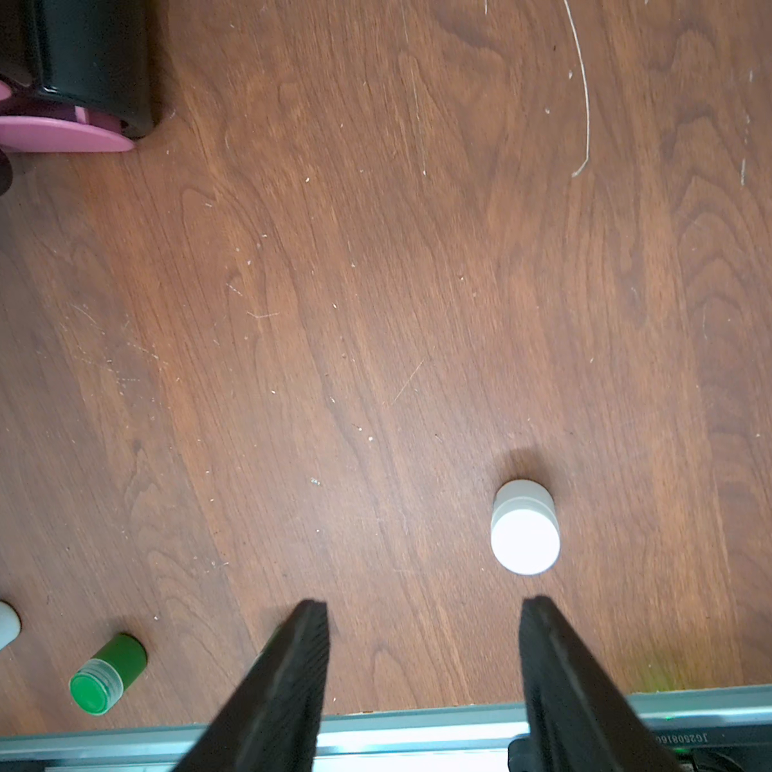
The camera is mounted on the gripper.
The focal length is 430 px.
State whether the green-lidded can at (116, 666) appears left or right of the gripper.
left

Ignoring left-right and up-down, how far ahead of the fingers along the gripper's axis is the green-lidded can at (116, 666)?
0.123 m

